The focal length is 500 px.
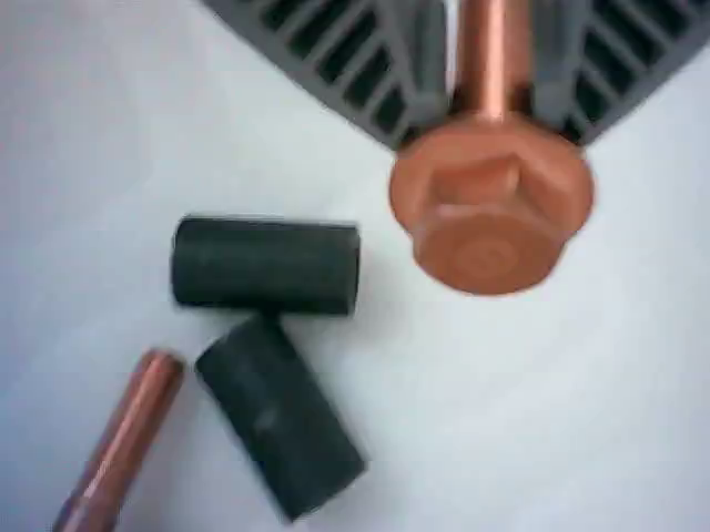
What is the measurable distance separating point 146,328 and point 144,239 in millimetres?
42

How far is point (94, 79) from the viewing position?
192 mm

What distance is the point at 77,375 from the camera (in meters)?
0.23

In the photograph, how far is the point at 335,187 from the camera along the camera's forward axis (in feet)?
0.67

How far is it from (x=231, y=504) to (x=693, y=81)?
277 millimetres

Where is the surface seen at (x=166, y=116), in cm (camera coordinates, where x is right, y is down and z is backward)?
(-6.8, -5.5, -19.6)

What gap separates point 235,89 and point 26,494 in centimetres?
23.3

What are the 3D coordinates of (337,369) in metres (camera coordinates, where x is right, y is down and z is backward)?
(-0.002, 0.050, -0.231)

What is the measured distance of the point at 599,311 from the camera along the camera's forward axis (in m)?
0.22

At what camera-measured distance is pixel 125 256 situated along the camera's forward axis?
21.6cm

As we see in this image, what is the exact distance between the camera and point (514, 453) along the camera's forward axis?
24.4cm

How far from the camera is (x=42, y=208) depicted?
0.21m

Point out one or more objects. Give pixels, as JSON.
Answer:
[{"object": "copper bolt", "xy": [490, 212]}]

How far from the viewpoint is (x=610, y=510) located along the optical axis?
0.25 m

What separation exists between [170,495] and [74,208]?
0.15m
